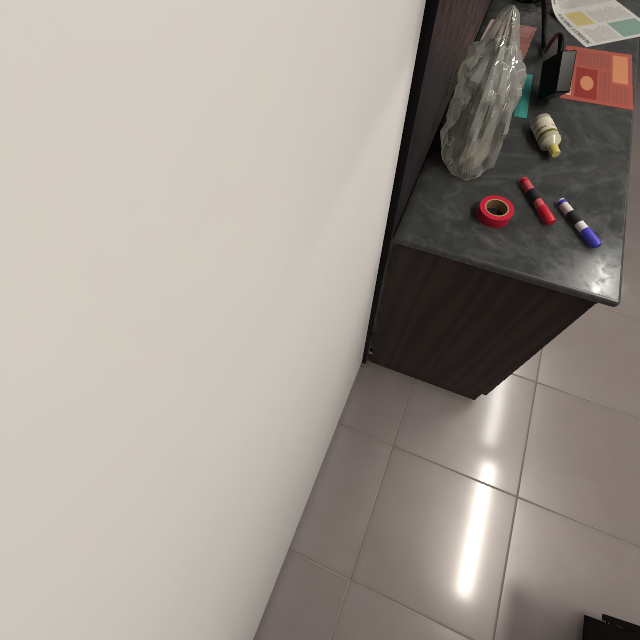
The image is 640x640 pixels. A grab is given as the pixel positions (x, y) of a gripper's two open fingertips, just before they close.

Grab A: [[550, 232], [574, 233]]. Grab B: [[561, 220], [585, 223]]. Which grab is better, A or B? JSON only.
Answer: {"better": "B", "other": "misses"}

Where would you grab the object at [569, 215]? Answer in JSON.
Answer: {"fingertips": [[564, 227], [582, 216]]}

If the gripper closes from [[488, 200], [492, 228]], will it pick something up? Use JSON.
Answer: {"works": true}

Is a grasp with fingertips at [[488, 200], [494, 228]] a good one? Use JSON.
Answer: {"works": true}

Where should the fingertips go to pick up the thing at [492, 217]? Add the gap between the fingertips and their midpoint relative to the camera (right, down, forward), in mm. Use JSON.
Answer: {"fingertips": [[475, 206], [513, 221]], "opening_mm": 90, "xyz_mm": [405, -246, 897]}

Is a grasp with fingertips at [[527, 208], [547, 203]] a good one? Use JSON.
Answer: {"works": true}

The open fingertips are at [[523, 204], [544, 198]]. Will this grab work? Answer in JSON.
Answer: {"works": true}

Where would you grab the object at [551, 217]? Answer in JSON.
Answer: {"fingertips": [[524, 207], [547, 201]]}

